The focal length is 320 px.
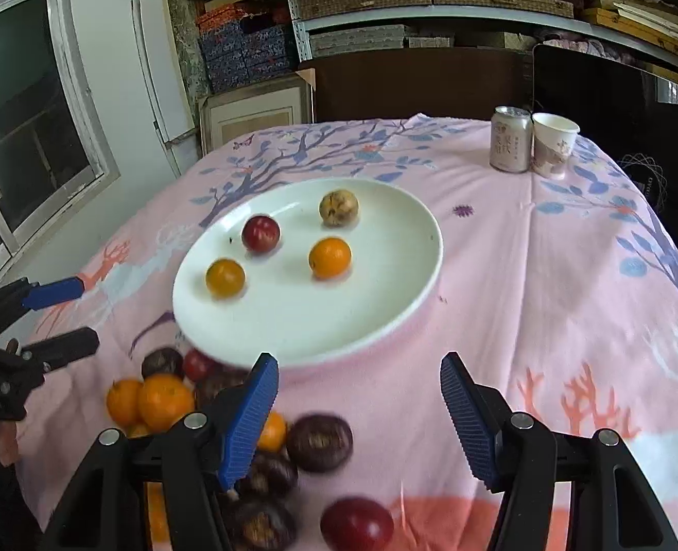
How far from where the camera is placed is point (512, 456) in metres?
0.060

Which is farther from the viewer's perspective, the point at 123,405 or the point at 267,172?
the point at 267,172

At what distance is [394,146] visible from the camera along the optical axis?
0.517 meters

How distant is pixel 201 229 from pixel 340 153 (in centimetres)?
27.5

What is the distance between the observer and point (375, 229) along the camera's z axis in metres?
0.330

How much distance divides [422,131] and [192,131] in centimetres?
136.4

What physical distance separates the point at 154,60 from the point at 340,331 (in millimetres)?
1631

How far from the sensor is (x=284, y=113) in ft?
4.045

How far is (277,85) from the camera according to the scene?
119.0cm

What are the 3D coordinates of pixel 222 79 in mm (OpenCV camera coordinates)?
(-638, -1033, 1368)

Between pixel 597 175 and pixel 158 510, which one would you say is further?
pixel 597 175

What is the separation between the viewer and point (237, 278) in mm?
283

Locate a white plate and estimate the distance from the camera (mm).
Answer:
(385, 288), 268 mm

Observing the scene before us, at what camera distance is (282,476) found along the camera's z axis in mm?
151

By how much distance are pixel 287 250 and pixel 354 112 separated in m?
1.068

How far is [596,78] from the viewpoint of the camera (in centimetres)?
64.1

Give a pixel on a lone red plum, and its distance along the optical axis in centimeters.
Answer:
[357,524], 11.9 centimeters

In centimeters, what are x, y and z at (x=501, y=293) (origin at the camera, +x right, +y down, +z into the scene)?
(13.9, 1.5, 24.6)

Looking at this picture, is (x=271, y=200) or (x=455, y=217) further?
(x=271, y=200)
